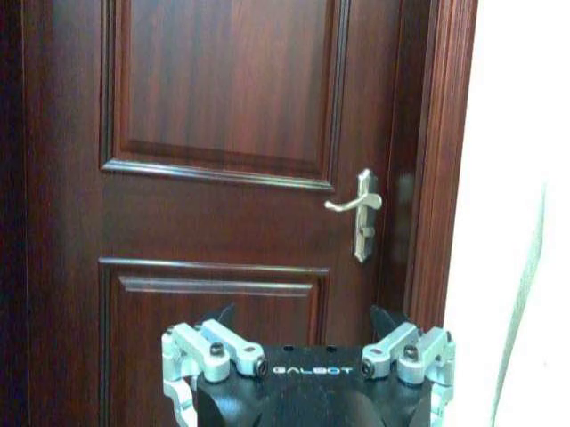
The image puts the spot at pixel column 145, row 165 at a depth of 21 in.
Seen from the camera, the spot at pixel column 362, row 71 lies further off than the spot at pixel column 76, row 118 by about 3 in.
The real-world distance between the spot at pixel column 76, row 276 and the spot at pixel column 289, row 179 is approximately 16 in.
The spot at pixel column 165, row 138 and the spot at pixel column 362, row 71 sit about 16 in from each other.
